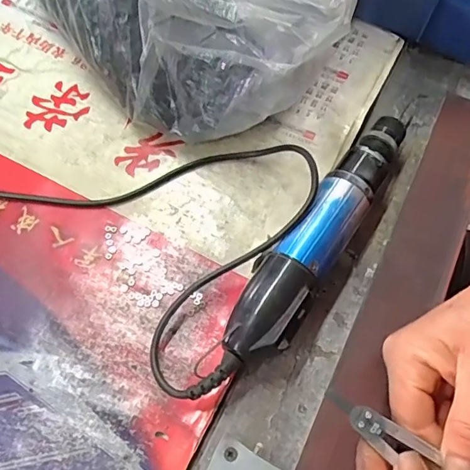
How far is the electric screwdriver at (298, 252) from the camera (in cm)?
32.8
